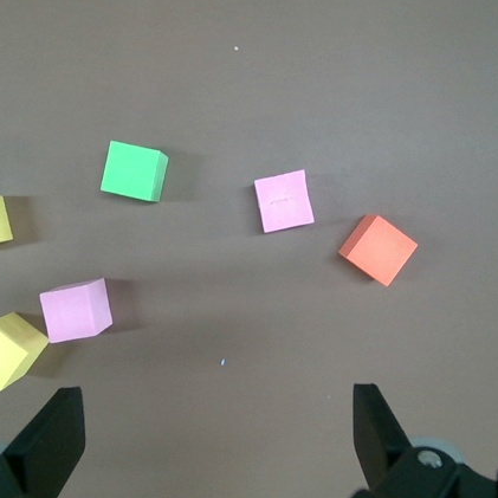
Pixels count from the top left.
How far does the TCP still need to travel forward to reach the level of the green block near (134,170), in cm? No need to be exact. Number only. 39
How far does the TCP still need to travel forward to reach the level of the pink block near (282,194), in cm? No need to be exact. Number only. 38
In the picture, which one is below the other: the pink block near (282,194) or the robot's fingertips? the robot's fingertips
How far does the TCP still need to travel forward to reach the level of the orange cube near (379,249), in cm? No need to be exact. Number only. 37
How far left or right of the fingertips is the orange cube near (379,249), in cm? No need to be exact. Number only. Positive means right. 17
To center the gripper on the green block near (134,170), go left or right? left
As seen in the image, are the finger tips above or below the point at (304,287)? below
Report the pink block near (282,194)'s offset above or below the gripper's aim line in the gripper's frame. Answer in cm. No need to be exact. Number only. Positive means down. -5
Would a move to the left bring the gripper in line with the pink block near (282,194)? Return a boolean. false
